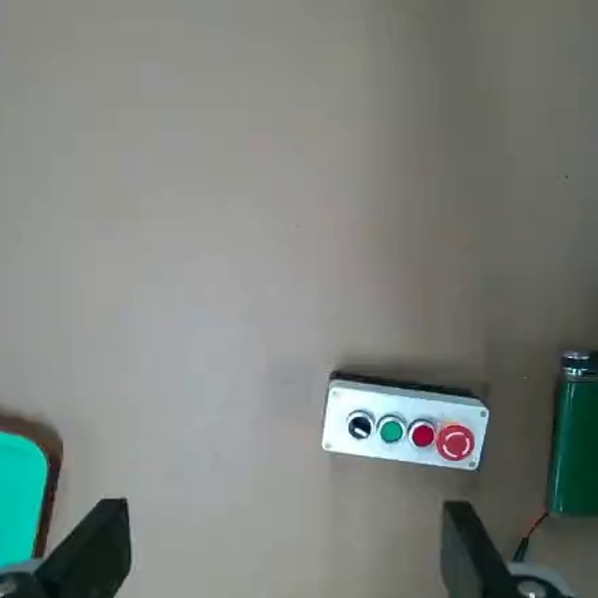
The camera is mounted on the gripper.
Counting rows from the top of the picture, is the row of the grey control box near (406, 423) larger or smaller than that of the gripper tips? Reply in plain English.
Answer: The row number is smaller for the grey control box near (406, 423).
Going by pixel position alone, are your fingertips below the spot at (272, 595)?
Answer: No.
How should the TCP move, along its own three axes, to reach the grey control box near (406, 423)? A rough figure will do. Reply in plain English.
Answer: You'd move 0.09 m to the right, 0.09 m down and 0.40 m forward.
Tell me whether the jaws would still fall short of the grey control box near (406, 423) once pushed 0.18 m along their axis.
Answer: yes
